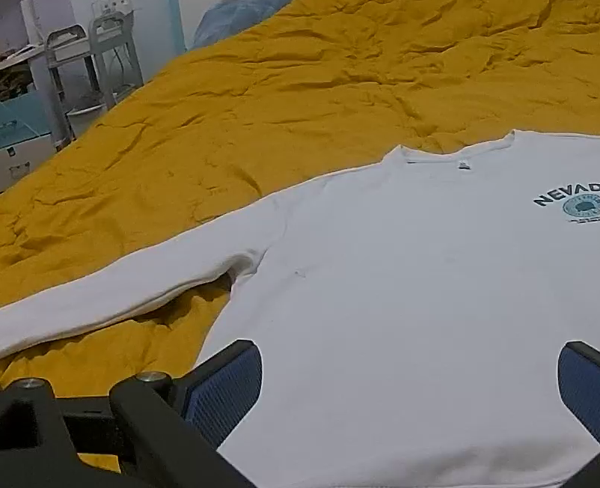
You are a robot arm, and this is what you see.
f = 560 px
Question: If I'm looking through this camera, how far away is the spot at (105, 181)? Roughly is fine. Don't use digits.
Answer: Ninety-two centimetres.

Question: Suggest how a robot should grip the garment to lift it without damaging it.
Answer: Pinch the fabric gently

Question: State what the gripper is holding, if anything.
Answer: The gripper's jaws are open and it isn't holding anything.

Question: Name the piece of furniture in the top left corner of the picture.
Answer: A grey chair

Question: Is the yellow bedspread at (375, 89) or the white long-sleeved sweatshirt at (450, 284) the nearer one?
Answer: The white long-sleeved sweatshirt.

